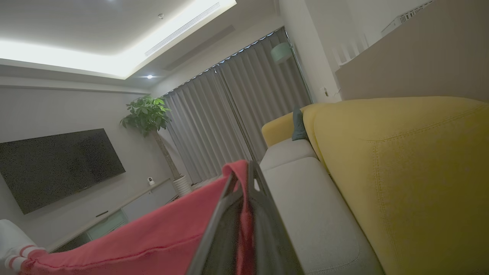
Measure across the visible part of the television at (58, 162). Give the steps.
Real span ≈ 73.0 cm
Edges: (47, 136), (71, 194)
Apparent span = √((71 − 47)² + (194 − 136)²) = 63 px
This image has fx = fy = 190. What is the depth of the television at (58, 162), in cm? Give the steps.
Distance from the camera = focal length × real span ÷ apparent span = 190 × 73.0 ÷ 63 = 220.2 cm
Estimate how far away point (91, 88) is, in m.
2.882
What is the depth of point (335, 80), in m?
1.525
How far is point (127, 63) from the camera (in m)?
3.251
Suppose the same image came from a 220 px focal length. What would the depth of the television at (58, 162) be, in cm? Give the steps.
Distance from the camera = focal length × real span ÷ apparent span = 220 × 73.0 ÷ 63 = 254.9 cm
